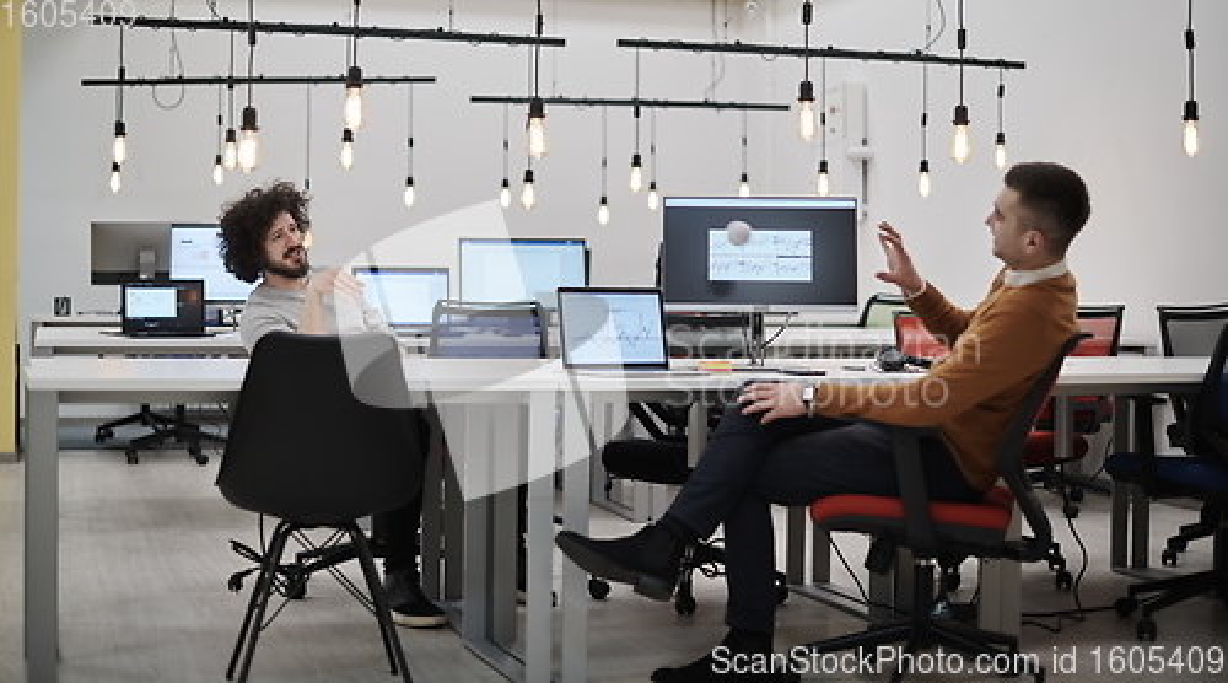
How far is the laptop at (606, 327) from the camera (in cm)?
370.7
